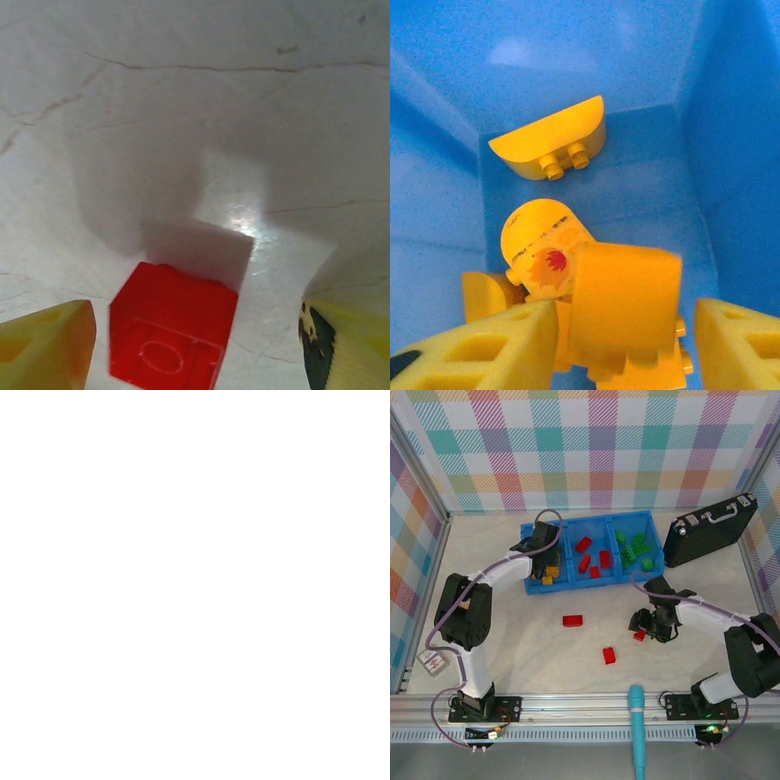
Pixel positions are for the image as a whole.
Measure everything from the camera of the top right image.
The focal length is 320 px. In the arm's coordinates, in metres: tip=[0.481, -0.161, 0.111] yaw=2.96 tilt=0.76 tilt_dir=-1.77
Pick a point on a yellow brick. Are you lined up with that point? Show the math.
Yellow brick: pixel (627, 280)
Where the gripper would land if it went straight down: (625, 316)
Offset right in the image ≈ 0.000 m
Offset up in the image ≈ 0.010 m
Image right, in the arm's axes = (cos(yaw), sin(yaw)) = (cos(2.96), sin(2.96)) = (-0.984, 0.181)
Image up, in the arm's axes = (-sin(yaw), cos(yaw)) = (-0.181, -0.984)
Move = offset right × image right + offset up × image up = 0.000 × (-0.984, 0.181) + 0.010 × (-0.181, -0.984) = (-0.002, -0.010) m
New position = tip + move = (0.481, -0.161) + (-0.002, -0.010) = (0.479, -0.171) m
Distance to move = √((-0.002)² + (-0.010)²) = 0.010 m
Lined up (within 0.02 m)? 0.010 < 0.02, so yes
